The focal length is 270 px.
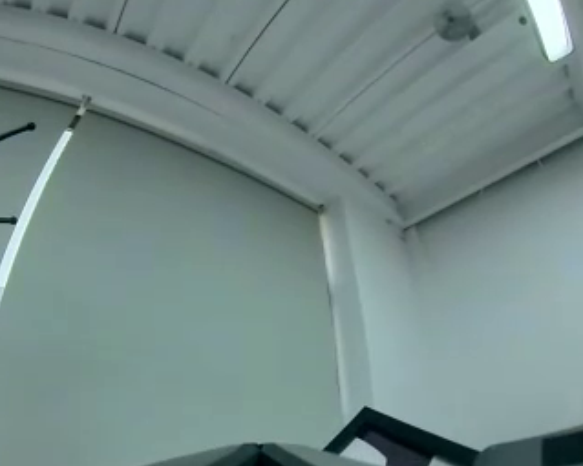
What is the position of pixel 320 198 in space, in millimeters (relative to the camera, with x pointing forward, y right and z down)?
(2146, 221, -264)

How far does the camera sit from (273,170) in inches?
74.91

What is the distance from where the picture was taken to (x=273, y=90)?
1.745 metres

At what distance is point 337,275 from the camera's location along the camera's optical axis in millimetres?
1834

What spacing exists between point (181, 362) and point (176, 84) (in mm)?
1446

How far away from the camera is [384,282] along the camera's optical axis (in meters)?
1.968

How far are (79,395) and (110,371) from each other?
0.447ft

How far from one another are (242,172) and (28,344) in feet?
4.877

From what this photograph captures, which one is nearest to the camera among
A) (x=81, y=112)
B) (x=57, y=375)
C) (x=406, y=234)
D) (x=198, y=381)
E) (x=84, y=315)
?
(x=57, y=375)

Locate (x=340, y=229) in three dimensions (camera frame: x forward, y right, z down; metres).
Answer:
(1.983, 0.347, -0.030)

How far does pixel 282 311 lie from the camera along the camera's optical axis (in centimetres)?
141.2

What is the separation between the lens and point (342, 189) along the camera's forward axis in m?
2.136

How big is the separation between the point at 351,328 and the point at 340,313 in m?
0.126

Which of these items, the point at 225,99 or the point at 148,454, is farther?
the point at 225,99

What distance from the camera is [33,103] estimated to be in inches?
42.05

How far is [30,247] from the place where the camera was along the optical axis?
0.772 metres

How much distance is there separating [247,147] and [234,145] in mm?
81

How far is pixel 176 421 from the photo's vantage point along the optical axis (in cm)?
78.7

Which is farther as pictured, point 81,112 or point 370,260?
point 370,260

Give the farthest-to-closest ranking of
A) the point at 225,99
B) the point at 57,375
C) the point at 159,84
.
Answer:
the point at 225,99 > the point at 159,84 > the point at 57,375

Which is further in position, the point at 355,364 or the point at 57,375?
the point at 355,364

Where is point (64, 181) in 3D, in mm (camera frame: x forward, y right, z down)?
(993, -959, -278)

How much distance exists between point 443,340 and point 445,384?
350 mm
